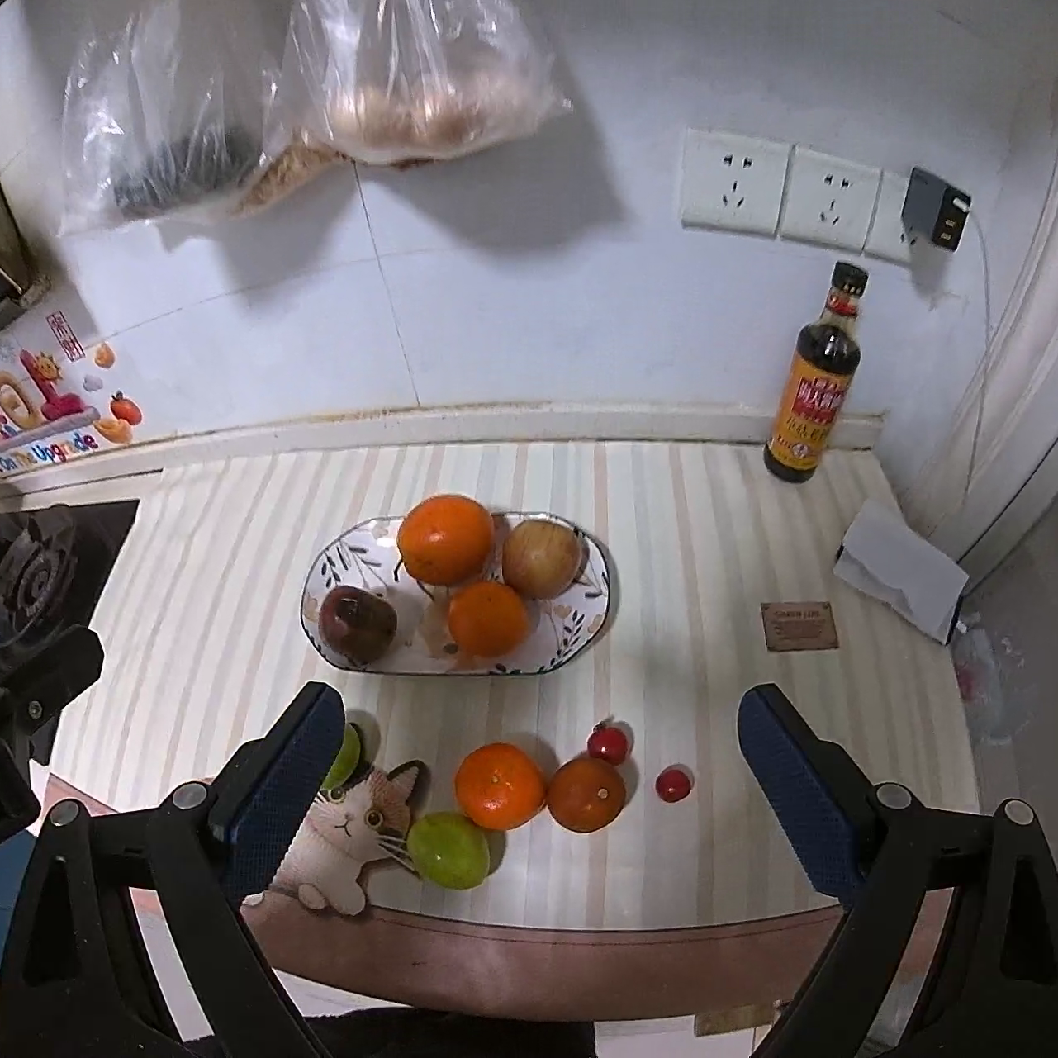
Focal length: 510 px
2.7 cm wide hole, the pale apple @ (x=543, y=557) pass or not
no

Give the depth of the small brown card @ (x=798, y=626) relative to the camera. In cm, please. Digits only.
42.1

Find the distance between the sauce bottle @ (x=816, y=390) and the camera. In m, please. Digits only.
0.413

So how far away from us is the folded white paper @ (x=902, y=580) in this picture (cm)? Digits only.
41.3

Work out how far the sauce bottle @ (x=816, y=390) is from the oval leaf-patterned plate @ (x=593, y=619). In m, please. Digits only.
0.298

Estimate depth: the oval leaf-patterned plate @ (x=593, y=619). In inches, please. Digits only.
16.4

